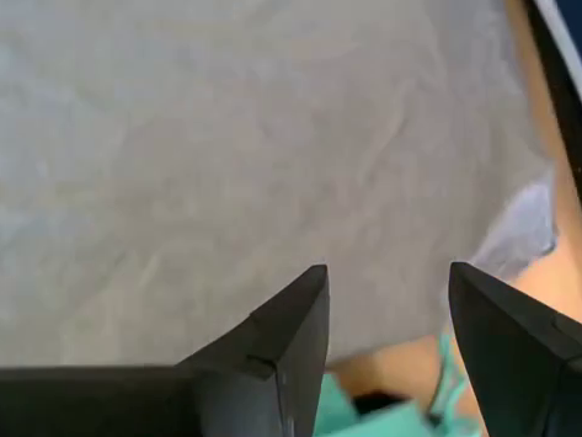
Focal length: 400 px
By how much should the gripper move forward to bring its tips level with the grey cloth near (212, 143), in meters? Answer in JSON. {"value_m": 0.191}
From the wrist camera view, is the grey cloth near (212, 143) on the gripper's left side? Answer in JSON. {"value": true}
